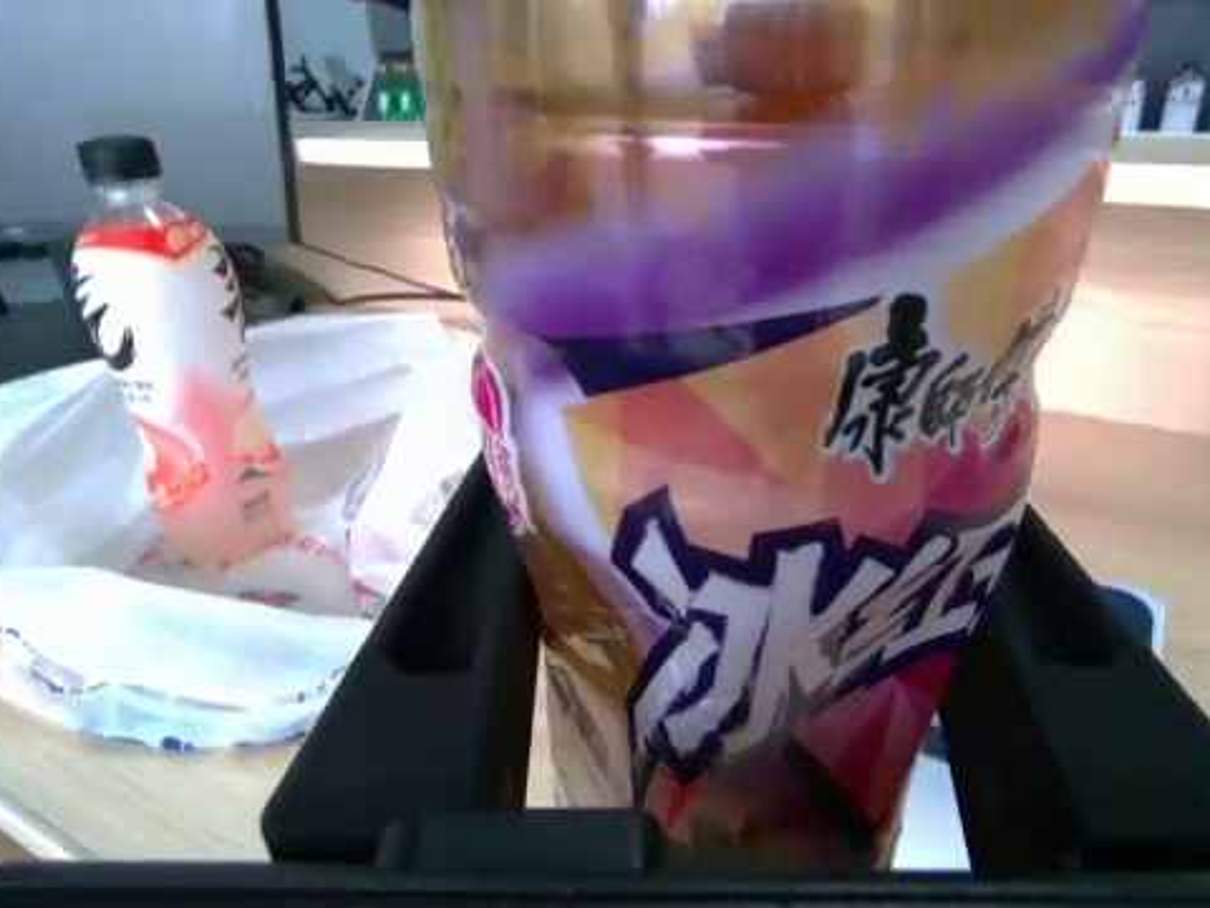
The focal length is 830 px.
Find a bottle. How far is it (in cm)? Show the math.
Location: (155, 276)
Opposite edges: (102, 137), (254, 554)
Apparent span = √((254 − 102)² + (554 − 137)²) = 444 px
Physical span ≈ 20.8 cm
Distance from the camera = focal length × physical span ÷ apparent span = 830 × 20.8 ÷ 444 = 38.9 cm
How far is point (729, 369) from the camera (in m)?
0.063
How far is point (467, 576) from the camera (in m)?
0.095
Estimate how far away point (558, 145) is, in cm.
5.8
